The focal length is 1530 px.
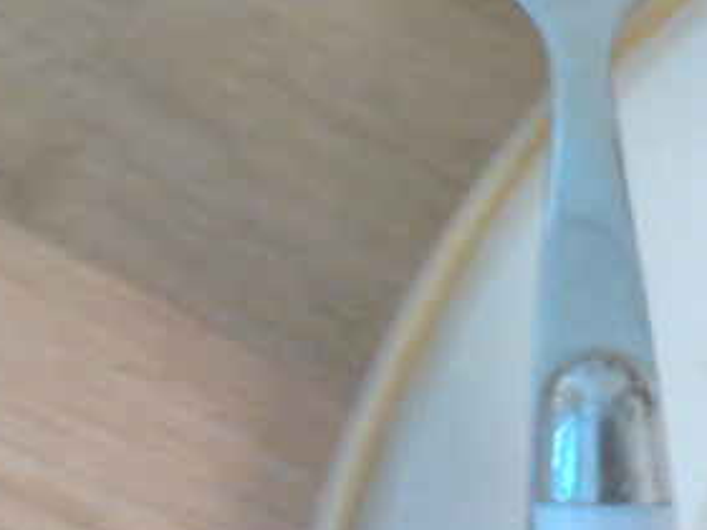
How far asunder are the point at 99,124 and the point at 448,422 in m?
0.068

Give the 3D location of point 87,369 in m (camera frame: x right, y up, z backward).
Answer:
(-0.036, -0.014, -0.208)

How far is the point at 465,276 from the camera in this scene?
0.183 m

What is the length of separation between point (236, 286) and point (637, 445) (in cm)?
7.8

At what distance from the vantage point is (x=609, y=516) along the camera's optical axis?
143mm

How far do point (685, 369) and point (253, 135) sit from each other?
0.067 metres

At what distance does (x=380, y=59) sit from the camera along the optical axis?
214 mm

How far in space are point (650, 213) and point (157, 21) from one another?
0.249ft

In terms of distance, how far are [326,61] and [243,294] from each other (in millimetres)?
35

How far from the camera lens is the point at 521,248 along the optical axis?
18.3 cm

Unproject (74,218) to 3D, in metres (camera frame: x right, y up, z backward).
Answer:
(-0.039, 0.006, -0.211)

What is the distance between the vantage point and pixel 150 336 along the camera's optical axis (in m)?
0.209

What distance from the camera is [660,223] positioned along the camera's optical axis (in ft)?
0.606

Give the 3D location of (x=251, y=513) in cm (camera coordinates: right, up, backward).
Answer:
(-1.4, -3.3, -20.5)

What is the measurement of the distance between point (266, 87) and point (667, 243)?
0.201ft

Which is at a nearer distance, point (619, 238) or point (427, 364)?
point (619, 238)

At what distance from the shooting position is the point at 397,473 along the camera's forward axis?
7.08 inches

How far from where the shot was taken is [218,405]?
8.16 inches

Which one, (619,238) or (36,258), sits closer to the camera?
(619,238)

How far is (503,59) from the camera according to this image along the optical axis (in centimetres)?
21.3
